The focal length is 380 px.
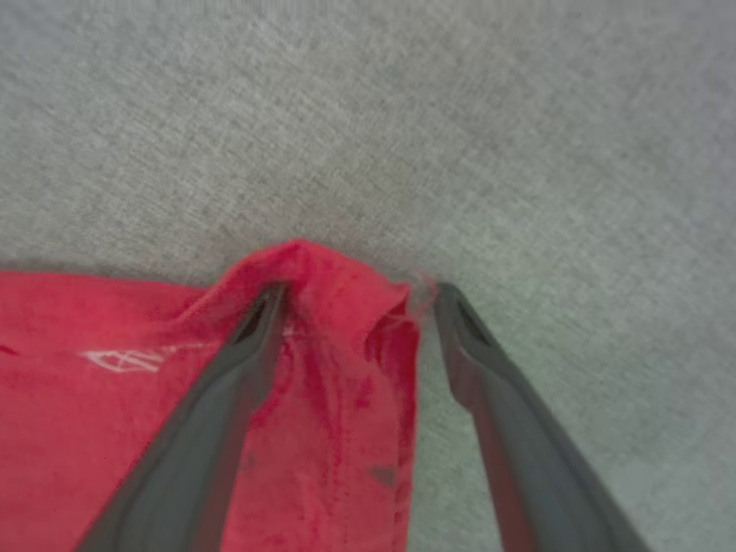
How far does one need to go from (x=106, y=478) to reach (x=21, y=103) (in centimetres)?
10.1

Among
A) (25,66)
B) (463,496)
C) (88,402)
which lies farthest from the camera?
(463,496)

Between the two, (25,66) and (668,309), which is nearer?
(25,66)

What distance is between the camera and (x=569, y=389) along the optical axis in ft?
0.37

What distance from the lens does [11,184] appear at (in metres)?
0.08

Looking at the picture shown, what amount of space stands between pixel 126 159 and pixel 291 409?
7.5 cm

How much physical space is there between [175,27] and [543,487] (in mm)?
112

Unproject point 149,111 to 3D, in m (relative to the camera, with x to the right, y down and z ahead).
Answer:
(-0.049, -0.037, 0.080)

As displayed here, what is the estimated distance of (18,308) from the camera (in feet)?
0.28

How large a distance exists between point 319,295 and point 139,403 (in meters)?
0.06

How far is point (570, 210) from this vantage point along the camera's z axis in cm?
9.7

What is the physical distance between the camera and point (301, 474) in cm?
10.9

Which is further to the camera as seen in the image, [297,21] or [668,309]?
[668,309]

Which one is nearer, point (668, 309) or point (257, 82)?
point (257, 82)

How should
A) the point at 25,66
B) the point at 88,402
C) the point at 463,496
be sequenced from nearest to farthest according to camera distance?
the point at 25,66, the point at 88,402, the point at 463,496

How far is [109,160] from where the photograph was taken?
8.2 centimetres

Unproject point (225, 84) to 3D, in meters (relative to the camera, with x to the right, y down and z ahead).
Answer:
(-0.032, -0.043, 0.081)

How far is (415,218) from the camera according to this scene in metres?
0.09

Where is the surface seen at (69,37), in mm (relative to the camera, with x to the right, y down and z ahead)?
(-65, -52, 75)

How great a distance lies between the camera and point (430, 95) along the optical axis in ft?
0.28

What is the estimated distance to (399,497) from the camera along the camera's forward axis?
111 millimetres

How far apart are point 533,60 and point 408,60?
3.0cm

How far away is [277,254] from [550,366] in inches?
3.23
